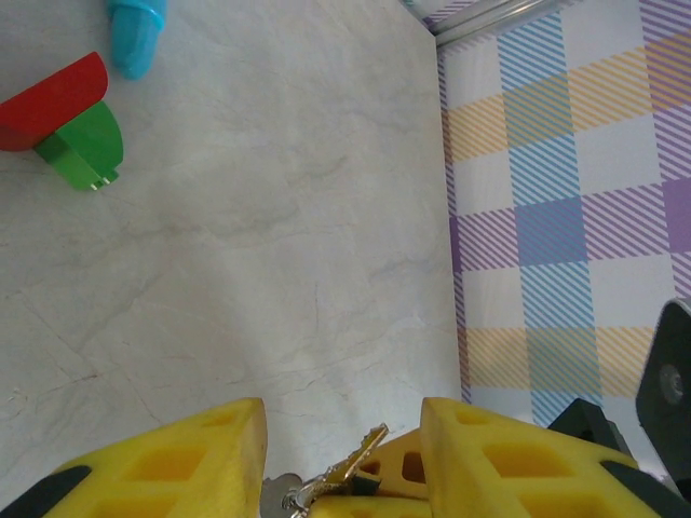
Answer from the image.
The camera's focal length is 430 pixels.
Camera's-eye view: which sideways move, right or left, would risk hitting the red block @ <52, 103>?
left
If the photo is rotated 180 degrees, on which side of the key @ <348, 466> does the red block @ <52, 103> appear, left or right?
right
Suppose the picture is drawn on a screen starting at its bottom row. Which shows up first, the red block @ <52, 103> or the key @ <348, 466>?
the key
Nudging the green block @ <84, 145> sideways with fingers on its right side in the camera's view: away from the gripper or toward the gripper?
away from the gripper
Dragging the green block @ <84, 145> to the right in the image: away from the centre or toward the centre?
toward the centre
Would the camera flash's light be weaker by the time it reached the key @ <348, 466> than at the green block @ <84, 145>?
no
